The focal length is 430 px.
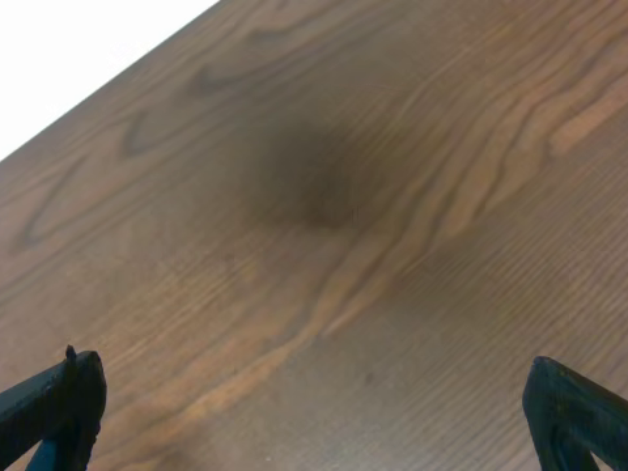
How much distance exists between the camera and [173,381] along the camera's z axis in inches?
13.01

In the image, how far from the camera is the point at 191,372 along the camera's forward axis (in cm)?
33.0

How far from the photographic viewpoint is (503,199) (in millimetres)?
323

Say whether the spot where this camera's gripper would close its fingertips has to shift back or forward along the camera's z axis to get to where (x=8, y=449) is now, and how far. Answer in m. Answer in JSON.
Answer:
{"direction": "back", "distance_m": 0.028}

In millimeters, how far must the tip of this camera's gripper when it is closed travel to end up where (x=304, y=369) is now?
228

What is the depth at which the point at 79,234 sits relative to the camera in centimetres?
39.3

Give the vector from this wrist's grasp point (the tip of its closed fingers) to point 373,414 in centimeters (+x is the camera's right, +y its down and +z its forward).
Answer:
(4.1, 8.9, 19.9)

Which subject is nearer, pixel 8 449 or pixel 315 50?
pixel 8 449

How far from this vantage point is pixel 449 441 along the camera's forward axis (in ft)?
0.916

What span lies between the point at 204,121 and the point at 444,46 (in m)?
0.231

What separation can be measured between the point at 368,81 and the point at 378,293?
193 millimetres

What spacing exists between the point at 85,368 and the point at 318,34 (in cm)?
39.6

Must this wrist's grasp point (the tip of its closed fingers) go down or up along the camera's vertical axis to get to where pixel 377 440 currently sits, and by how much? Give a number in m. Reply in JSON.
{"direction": "down", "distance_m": 0.105}

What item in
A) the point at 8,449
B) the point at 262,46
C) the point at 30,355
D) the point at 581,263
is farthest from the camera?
the point at 262,46

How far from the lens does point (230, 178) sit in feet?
1.244

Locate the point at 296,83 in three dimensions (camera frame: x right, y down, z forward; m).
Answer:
(-0.016, -0.143, 0.398)

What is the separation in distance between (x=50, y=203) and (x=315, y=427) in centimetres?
32.8

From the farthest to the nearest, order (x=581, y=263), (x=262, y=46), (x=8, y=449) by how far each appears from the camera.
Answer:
(x=262, y=46) → (x=581, y=263) → (x=8, y=449)

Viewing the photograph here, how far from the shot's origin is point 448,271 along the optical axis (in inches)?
12.37

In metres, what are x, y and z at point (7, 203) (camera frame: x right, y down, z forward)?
(-0.308, -0.032, 0.423)

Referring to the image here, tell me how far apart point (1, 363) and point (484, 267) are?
41.0 centimetres

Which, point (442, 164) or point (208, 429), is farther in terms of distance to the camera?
point (442, 164)

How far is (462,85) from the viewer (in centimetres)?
36.1

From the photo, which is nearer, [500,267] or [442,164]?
[500,267]

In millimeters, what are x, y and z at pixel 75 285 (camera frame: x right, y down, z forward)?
(-213, 45, 377)

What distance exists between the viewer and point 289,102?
0.392 metres

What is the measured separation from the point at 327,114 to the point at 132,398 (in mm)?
287
